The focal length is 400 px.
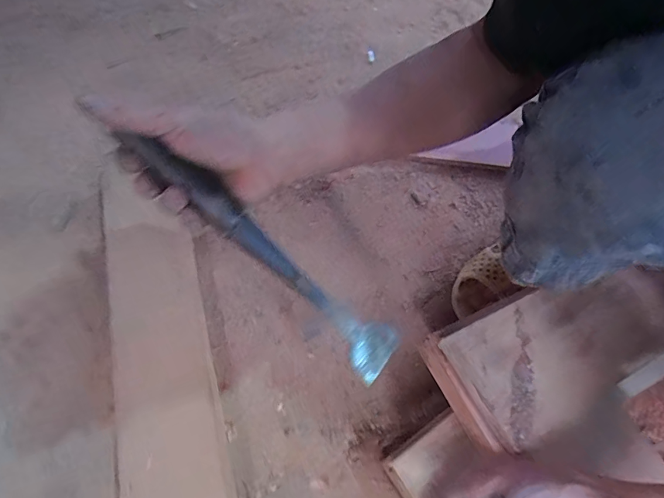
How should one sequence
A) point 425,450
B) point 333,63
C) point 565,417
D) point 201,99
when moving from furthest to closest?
point 333,63 → point 201,99 → point 425,450 → point 565,417

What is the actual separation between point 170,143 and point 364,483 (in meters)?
0.397

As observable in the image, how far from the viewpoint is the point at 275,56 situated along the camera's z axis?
2.585ft

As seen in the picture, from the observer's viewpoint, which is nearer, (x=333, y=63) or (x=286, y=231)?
(x=286, y=231)

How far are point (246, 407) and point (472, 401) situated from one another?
0.850 ft

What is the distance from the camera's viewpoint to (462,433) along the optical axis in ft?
1.256

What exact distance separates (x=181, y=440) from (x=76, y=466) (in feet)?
0.395

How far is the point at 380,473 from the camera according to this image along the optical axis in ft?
1.440

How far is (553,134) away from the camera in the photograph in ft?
0.683

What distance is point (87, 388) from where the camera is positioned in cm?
48.0

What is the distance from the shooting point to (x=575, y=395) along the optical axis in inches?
14.04

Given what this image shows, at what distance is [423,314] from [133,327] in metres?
0.369

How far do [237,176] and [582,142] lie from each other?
0.231m

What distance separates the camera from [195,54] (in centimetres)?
77.7

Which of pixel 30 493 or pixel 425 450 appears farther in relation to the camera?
pixel 30 493

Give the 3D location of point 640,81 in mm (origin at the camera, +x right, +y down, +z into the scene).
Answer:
(138, -75, 177)

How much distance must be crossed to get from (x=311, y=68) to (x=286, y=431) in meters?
0.650

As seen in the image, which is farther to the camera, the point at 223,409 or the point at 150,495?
the point at 223,409

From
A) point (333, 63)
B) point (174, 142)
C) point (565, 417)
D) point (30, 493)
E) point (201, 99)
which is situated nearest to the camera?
point (174, 142)

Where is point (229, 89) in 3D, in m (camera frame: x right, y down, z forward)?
(-0.187, -0.291, 0.725)

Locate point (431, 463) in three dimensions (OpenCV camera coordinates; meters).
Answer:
(0.094, 0.203, 0.376)

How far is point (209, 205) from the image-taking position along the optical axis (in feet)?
1.042

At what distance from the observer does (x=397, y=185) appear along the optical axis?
633 millimetres
